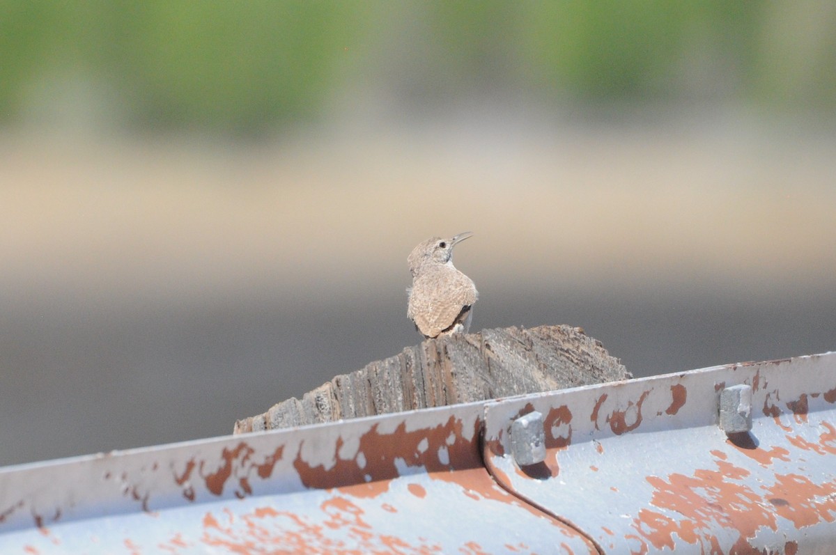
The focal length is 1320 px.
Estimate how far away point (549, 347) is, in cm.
131.8
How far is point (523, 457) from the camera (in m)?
0.98
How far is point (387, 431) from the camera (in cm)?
91.7
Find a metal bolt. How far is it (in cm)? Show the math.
Position in the image: (528, 439)
Opposite edges: (527, 466), (529, 412)
Size in pixels = sqrt((529 - 527)^2 + (466 - 412)^2) = 54 px
True size ≈ 4.0 cm
Distance = focal length * true size / size in pixels = 1320 * 4.0 / 54 = 97.8 cm
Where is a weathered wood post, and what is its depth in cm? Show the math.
Position in the image: (451, 375)
Opposite edges: (237, 422), (602, 349)
Size in pixels = sqrt((602 - 237)^2 + (422 - 349)^2) = 372 px
True size ≈ 34.8 cm
Distance = focal length * true size / size in pixels = 1320 * 34.8 / 372 = 123.5 cm
